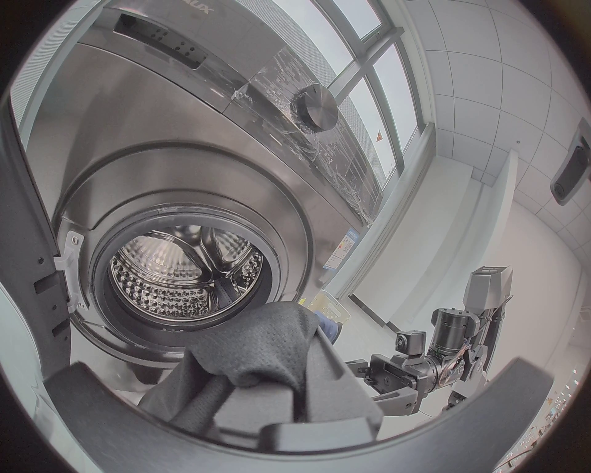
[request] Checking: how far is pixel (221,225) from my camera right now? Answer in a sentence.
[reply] The distance from the camera to pixel (221,225) comes out to 18.4 centimetres.
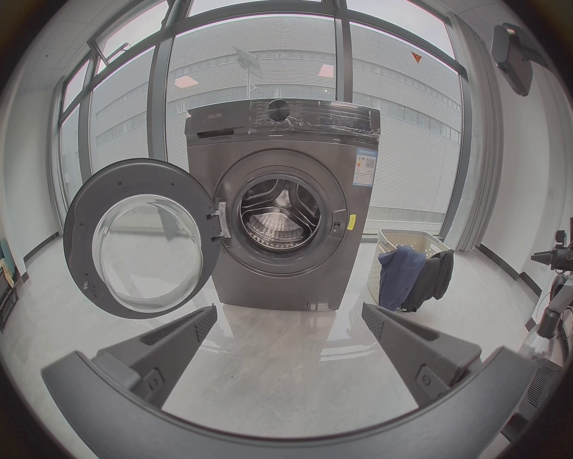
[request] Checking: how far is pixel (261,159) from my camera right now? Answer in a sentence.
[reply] The distance from the camera to pixel (261,159) comes out to 42.3 centimetres.
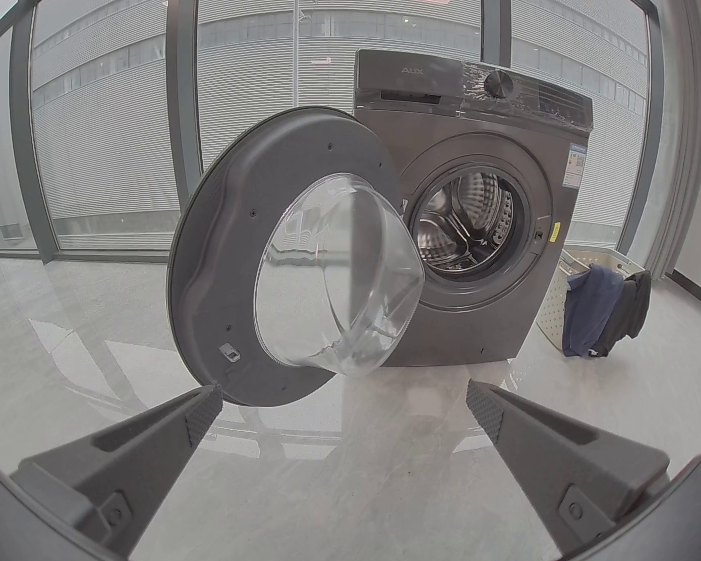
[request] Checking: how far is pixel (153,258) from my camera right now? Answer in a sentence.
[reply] The distance from the camera to pixel (153,258) comes out to 130.6 centimetres.
